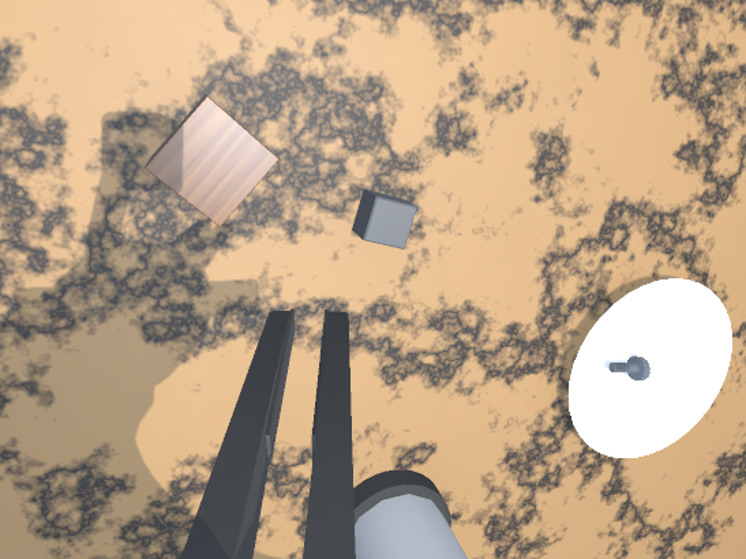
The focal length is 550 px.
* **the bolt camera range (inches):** 17
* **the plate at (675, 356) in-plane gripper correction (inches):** 11 to the right, 9 down
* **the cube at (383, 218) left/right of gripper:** right
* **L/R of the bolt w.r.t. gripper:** right
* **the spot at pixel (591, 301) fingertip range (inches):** 14
